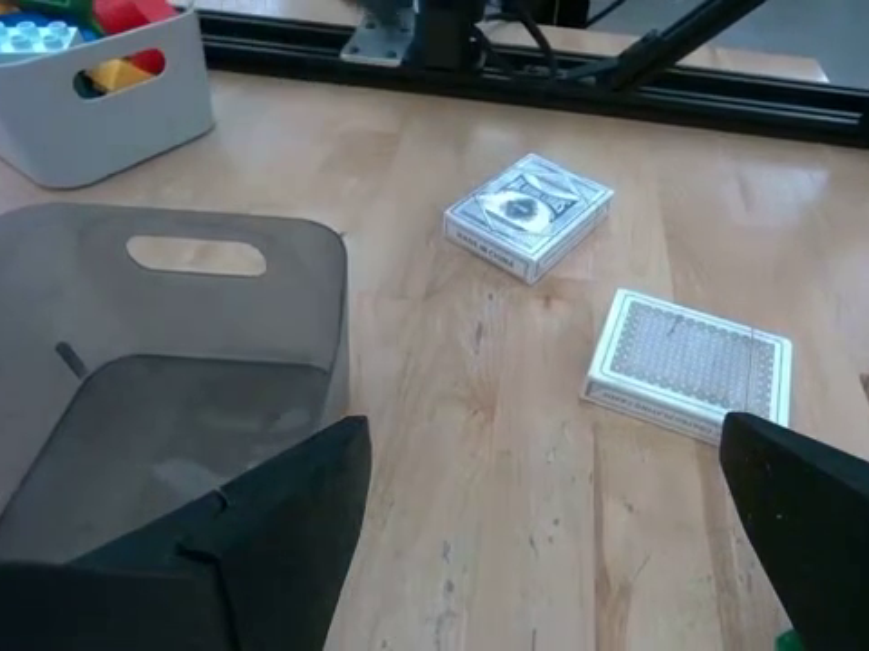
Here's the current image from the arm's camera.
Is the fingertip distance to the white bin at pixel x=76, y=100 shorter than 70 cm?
Yes.
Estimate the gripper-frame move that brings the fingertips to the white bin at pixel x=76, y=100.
Left: 24.8 cm, up: 6.7 cm, forward: 26.3 cm.
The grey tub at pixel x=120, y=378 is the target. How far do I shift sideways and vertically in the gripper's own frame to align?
Left: 18.1 cm, down: 5.7 cm.
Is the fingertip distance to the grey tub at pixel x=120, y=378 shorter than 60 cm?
Yes.
